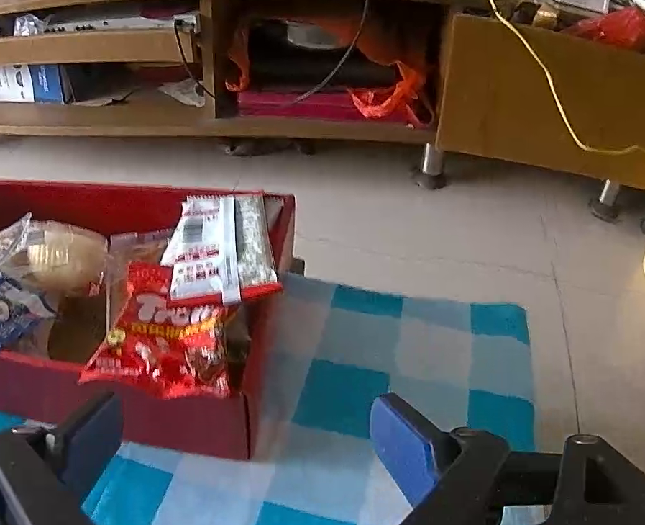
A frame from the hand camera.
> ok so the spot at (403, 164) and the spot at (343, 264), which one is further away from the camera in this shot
the spot at (403, 164)
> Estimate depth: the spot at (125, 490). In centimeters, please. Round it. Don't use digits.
twenty-eight centimetres
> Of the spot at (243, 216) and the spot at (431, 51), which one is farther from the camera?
the spot at (431, 51)
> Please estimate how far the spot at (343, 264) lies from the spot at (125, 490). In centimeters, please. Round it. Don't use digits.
sixty-one centimetres
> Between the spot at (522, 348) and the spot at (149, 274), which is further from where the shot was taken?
the spot at (522, 348)
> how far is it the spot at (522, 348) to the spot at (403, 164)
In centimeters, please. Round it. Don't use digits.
seventy-five centimetres
